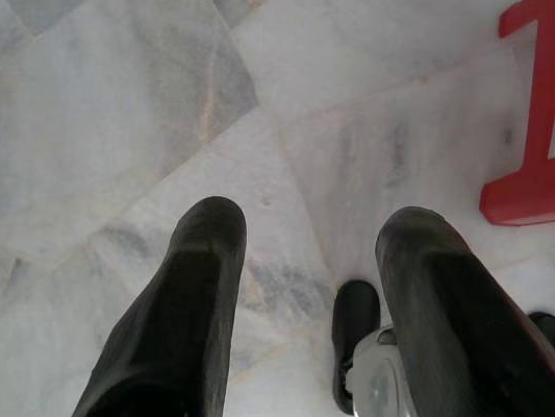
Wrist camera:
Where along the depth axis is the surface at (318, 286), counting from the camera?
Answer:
0.668 m
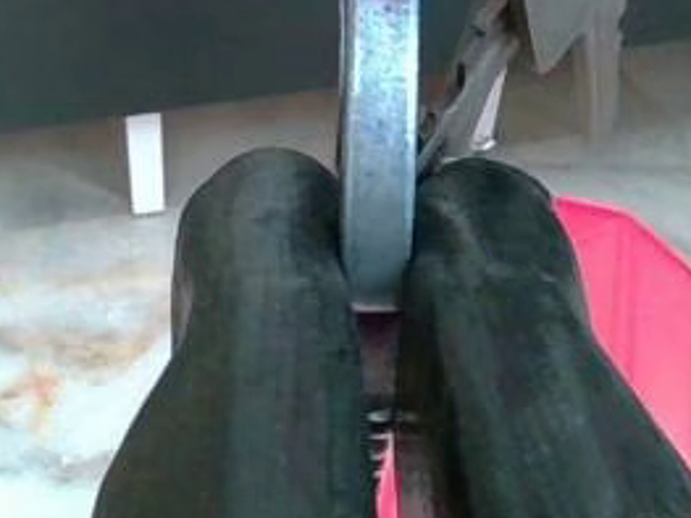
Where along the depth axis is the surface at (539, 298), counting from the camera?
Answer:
0.078 m
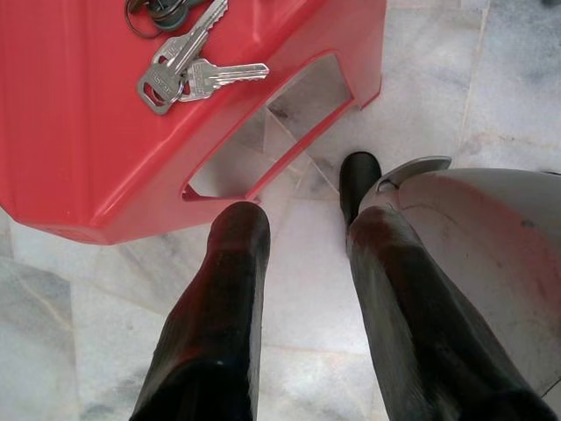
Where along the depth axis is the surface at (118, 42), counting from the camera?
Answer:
0.177 m
